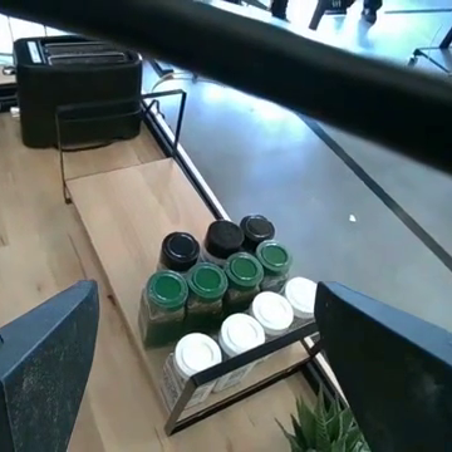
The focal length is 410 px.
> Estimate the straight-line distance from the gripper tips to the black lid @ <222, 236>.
About 36.9 cm
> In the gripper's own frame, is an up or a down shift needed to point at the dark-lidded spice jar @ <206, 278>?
Down
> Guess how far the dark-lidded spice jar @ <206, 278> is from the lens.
About 43.9 cm
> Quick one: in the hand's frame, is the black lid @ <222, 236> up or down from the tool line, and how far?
Down 12.0 cm
